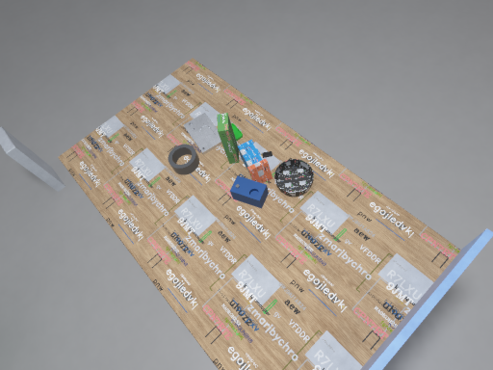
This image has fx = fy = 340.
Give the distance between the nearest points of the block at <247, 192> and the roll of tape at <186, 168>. 7.4 inches
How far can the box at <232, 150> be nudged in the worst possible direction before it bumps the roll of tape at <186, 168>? 4.6 inches
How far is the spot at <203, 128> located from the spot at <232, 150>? 8.9 inches
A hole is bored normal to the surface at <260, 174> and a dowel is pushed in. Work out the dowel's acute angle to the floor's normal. 76°
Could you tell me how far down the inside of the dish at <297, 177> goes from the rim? 1.5 inches
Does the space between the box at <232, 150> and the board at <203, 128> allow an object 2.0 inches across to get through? no
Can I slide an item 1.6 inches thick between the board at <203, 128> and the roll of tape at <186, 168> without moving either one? no
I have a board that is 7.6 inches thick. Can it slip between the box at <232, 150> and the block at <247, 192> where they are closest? no
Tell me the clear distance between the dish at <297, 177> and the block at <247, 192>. 1.3 inches
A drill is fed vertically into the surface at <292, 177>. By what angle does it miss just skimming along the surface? 90°
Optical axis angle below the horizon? 60°
